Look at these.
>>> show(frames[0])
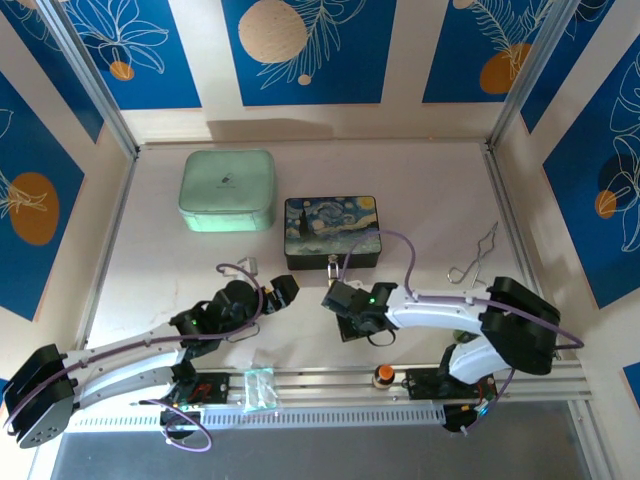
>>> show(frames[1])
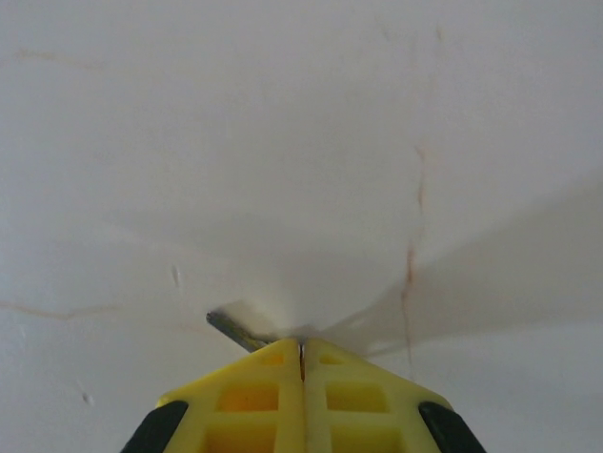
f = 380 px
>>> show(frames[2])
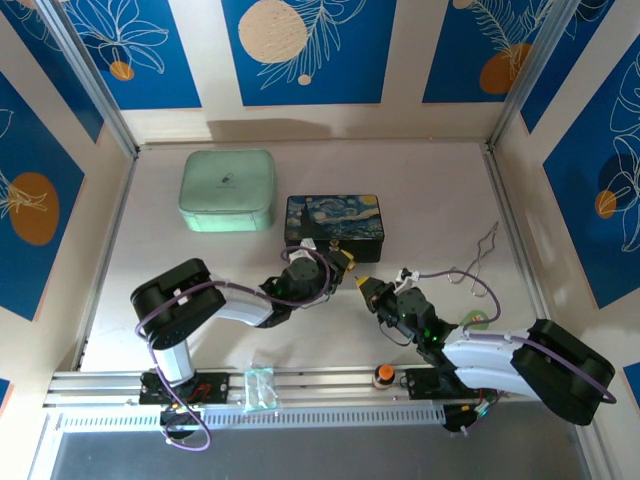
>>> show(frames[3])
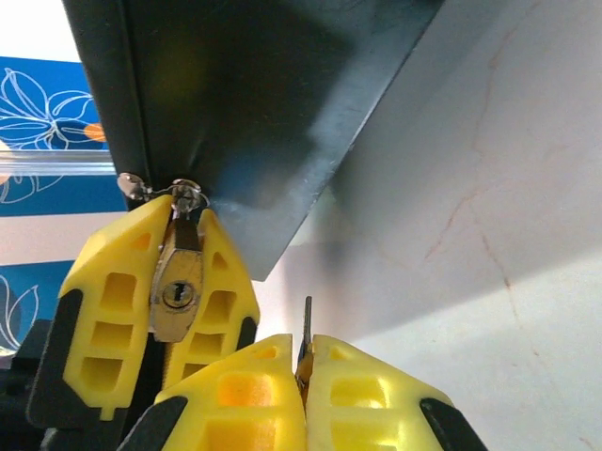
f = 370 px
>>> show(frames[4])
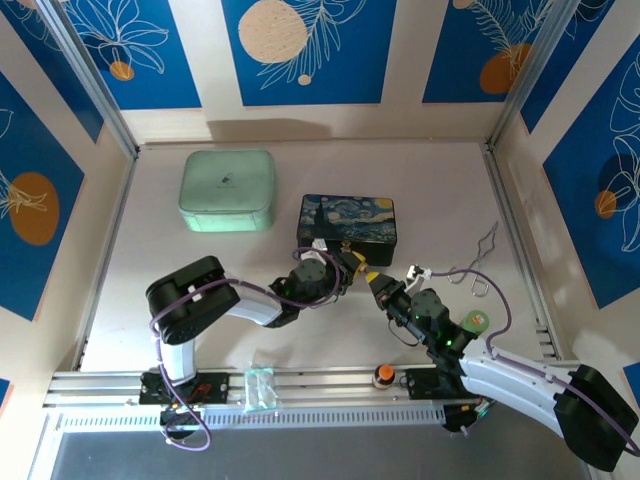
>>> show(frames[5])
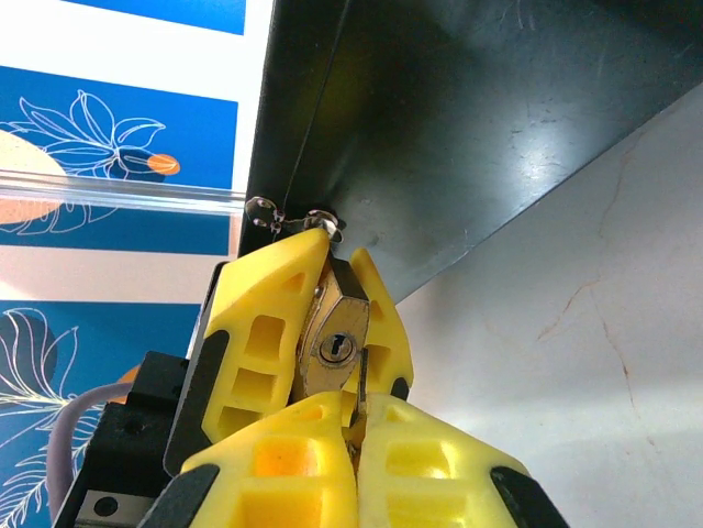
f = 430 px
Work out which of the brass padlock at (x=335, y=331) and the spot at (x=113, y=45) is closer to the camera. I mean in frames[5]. the brass padlock at (x=335, y=331)
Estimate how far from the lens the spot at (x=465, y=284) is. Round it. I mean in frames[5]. ~26 centimeters
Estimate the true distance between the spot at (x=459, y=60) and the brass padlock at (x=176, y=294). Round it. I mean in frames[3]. ~13 centimeters
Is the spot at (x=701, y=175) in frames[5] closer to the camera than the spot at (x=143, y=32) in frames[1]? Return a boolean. false
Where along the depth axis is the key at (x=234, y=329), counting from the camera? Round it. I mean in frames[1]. ~10 centimeters
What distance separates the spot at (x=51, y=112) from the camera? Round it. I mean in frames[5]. ~70 centimeters
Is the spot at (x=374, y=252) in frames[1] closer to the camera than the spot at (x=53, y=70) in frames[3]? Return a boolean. true
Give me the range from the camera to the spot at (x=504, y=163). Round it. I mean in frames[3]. ~12 centimeters
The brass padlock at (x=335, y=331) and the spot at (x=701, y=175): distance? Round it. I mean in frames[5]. ~12 centimeters
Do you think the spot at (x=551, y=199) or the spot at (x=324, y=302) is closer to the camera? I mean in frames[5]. the spot at (x=324, y=302)
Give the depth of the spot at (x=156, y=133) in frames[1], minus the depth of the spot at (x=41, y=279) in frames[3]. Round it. -64 centimeters
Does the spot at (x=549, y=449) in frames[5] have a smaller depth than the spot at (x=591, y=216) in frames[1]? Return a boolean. false
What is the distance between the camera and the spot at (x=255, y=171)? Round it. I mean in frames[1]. ~9 centimeters
